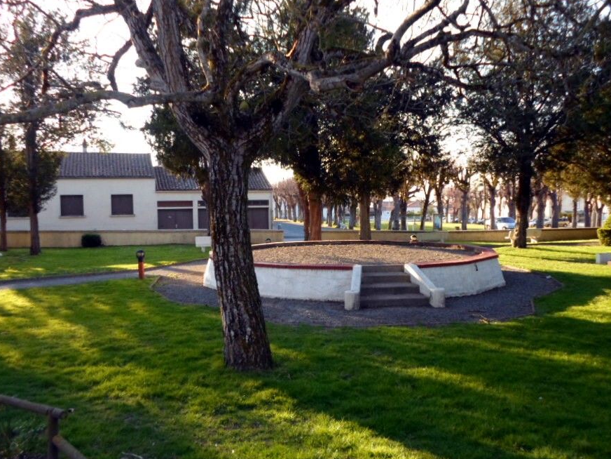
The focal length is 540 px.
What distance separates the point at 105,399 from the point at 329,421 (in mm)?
2167

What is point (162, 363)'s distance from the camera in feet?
20.1

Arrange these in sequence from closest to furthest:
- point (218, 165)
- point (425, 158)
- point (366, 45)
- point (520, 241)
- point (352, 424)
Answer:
point (352, 424)
point (218, 165)
point (366, 45)
point (425, 158)
point (520, 241)

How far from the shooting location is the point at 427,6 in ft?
19.6

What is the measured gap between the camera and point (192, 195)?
37904mm

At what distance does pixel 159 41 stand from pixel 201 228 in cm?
3361

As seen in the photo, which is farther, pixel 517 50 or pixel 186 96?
pixel 517 50

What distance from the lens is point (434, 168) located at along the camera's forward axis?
22171mm

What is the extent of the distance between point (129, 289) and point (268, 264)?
131 inches

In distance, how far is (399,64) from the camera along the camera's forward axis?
19.7 feet

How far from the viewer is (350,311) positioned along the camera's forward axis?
913 centimetres

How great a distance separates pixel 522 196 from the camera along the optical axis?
23.5 metres

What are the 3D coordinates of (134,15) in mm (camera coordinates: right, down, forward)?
(-1843, -2308, 5908)

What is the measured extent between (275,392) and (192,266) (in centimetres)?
1219

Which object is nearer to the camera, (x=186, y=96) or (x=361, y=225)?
(x=186, y=96)

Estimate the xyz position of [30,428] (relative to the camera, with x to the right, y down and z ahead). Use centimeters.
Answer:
(-224, 162, 448)

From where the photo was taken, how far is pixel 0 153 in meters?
23.3

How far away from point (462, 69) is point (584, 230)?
29.5 m

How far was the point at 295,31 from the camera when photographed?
692 centimetres

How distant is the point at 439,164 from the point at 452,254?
958 cm

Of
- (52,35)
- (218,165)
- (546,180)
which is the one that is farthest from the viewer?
(546,180)

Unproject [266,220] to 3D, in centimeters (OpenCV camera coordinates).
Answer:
(-279, -68, 3919)

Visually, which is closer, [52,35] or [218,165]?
[218,165]
